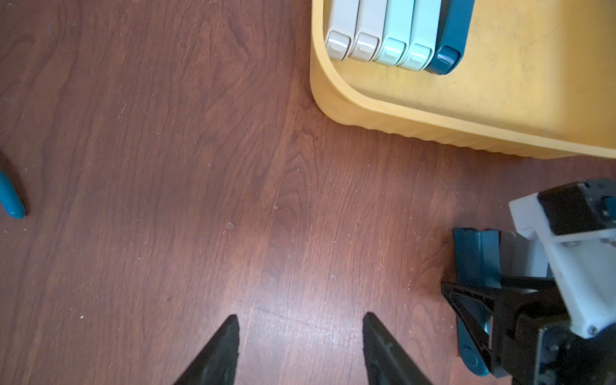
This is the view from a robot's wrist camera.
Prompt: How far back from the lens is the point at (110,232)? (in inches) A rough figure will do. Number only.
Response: 7

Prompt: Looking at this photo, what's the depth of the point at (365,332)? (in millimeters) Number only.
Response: 89

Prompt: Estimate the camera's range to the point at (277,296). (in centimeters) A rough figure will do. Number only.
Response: 21

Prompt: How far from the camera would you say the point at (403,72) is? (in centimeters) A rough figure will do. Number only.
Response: 24

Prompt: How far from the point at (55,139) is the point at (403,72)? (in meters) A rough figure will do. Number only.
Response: 0.33

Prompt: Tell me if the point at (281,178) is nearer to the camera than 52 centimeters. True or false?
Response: true

